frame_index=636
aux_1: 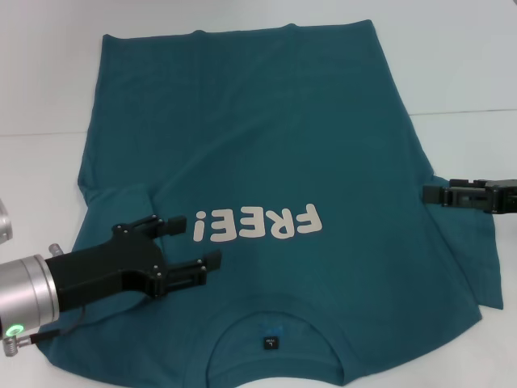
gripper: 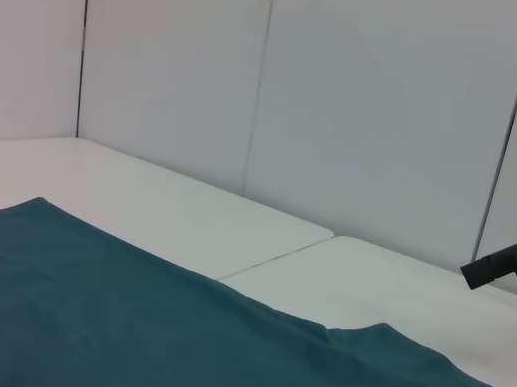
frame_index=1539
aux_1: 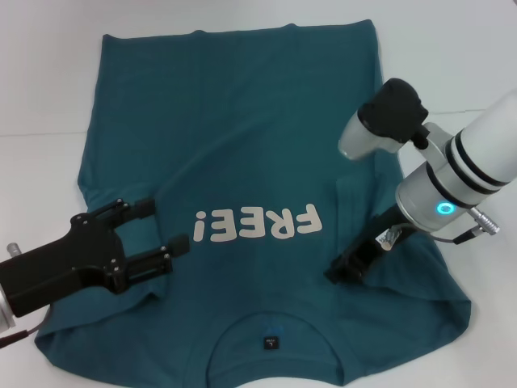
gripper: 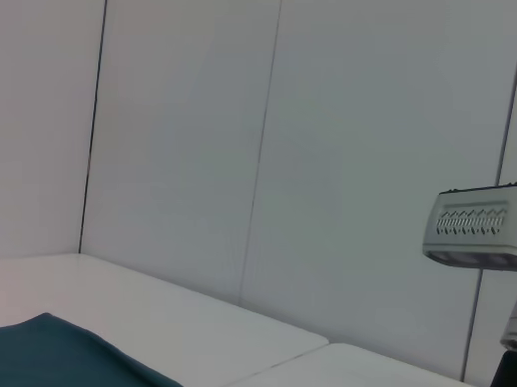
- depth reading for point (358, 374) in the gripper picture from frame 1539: 30.1 in
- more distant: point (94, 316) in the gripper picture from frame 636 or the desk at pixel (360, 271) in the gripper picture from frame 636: the desk at pixel (360, 271) in the gripper picture from frame 636
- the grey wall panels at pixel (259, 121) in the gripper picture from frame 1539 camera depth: 38.9 in
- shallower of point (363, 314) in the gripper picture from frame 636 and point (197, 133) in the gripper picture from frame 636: point (363, 314) in the gripper picture from frame 636
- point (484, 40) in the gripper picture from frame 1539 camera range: 32.0 in
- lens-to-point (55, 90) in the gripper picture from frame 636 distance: 42.2 in
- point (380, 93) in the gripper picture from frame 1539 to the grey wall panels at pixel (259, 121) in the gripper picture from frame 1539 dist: 8.1 in
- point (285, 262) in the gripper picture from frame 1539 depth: 37.7 in
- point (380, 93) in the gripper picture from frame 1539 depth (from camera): 34.8 in
